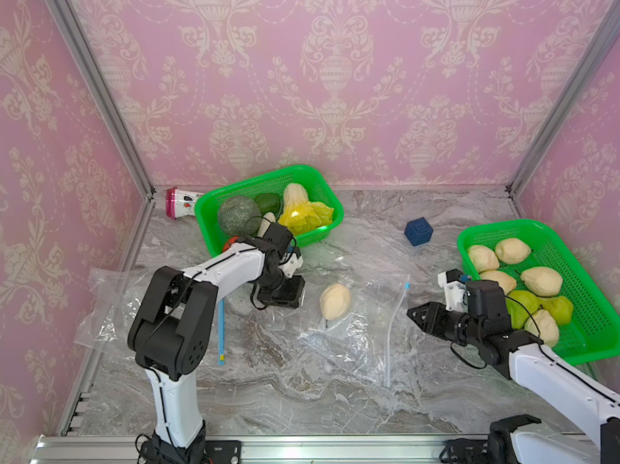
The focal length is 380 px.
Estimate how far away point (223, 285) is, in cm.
58.9
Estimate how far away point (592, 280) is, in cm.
91.1
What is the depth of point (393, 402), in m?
0.825
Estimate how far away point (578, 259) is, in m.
0.966
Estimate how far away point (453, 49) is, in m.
0.909
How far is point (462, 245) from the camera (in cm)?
98.0
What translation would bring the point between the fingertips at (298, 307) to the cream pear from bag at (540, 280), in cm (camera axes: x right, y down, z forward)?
59.5, -6.4, 0.5
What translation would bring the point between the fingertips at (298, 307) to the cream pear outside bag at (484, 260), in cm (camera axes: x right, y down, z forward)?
47.7, -11.0, 4.7
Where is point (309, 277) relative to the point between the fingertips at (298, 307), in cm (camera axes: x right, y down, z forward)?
2.6, -6.2, 8.4
